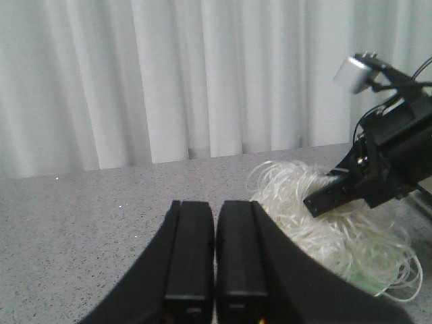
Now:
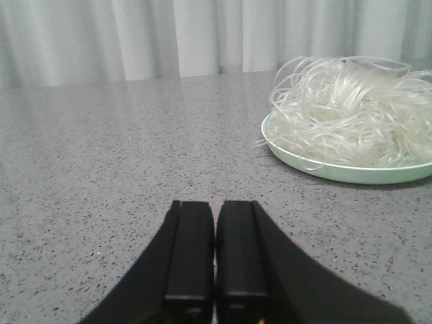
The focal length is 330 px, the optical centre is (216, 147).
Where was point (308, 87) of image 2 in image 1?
hidden
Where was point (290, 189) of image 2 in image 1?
hidden
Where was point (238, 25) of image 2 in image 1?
[205, 115]
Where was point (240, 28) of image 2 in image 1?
[207, 117]
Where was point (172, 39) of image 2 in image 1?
[144, 128]
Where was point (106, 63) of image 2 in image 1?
[80, 150]
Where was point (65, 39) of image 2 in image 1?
[40, 132]
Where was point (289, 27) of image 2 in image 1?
[251, 115]
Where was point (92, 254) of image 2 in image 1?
out of view
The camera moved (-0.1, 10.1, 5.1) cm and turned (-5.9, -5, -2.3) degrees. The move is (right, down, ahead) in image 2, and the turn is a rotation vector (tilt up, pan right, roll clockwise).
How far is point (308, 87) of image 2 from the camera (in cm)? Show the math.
Same point in image 1: hidden, so can't triangulate
Depth ≈ 31.5 cm
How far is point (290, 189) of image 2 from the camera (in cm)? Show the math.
Same point in image 1: hidden, so can't triangulate
Depth ≈ 27.8 cm
